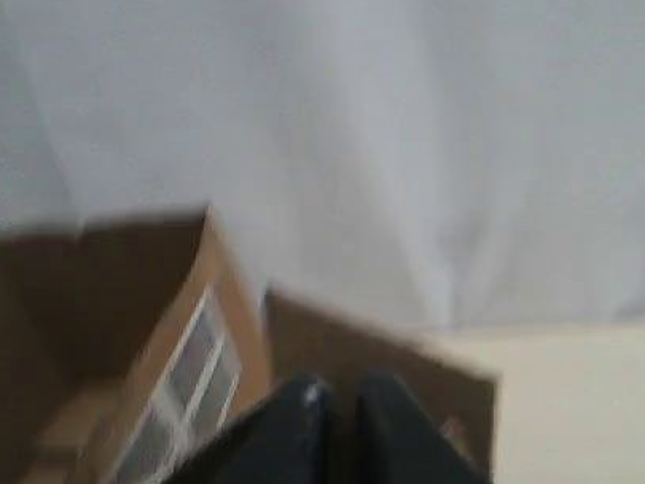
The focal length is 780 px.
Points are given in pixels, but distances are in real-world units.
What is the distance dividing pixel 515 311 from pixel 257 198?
0.777ft

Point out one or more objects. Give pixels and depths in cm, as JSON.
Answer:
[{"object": "blurred cardboard box", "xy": [48, 394], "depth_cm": 67.2}]

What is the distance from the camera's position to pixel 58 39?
1.907 ft

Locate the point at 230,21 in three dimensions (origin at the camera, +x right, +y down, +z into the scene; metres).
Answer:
(-0.065, -0.156, 0.558)

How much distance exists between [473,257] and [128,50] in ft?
1.024

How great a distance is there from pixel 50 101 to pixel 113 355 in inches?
8.98

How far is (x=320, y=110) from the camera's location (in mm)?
584

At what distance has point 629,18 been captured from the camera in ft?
1.721

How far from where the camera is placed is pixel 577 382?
0.603 metres

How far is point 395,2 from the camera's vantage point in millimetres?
537

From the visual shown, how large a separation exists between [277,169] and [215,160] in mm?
50

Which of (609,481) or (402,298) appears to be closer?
(609,481)

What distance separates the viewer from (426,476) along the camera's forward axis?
3.31 inches

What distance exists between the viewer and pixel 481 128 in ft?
1.892

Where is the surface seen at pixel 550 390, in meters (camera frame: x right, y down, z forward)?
(0.174, 0.114, 0.603)

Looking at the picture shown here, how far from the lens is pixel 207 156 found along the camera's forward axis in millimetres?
618
